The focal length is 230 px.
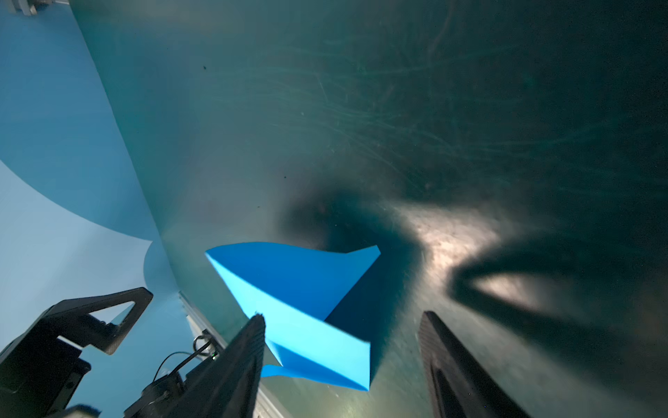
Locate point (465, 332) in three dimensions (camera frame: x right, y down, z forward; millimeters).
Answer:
(55, 55, 99)

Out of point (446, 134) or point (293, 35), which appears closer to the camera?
point (446, 134)

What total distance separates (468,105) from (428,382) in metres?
0.091

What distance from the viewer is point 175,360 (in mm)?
693

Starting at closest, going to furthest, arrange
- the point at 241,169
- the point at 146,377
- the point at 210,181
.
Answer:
the point at 241,169 → the point at 210,181 → the point at 146,377

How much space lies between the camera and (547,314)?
77 millimetres

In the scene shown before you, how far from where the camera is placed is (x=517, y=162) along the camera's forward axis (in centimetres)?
7.1

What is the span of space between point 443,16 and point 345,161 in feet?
0.206

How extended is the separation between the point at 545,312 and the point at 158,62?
0.340 metres

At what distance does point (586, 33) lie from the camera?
0.055m

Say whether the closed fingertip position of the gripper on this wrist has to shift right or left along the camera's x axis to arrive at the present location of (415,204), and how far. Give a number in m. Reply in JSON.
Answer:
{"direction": "right", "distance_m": 0.034}

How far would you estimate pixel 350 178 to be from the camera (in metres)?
0.116

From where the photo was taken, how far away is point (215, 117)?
0.625 ft

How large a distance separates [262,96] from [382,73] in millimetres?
83

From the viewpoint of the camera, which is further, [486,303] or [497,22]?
[486,303]

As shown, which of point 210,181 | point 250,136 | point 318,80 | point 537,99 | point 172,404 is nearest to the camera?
point 537,99

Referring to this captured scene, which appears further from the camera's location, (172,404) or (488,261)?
(172,404)

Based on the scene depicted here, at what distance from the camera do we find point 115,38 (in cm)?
33.2

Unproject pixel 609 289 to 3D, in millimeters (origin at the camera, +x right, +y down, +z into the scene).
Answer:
(77, 25, 65)

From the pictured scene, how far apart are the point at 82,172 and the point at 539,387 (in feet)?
2.613

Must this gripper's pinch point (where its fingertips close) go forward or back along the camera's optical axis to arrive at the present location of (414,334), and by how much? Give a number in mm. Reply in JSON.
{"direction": "forward", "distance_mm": 23}

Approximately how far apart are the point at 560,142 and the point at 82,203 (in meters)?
0.797

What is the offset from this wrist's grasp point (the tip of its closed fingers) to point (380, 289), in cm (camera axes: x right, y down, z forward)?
(2.5, -0.3, 3.1)

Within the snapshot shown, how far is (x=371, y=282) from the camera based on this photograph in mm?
128

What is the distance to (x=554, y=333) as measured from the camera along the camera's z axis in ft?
0.253

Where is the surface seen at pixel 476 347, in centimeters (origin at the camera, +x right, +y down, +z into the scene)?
(5.9, 5.9, 9.7)

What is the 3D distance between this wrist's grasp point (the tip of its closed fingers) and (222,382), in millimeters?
44
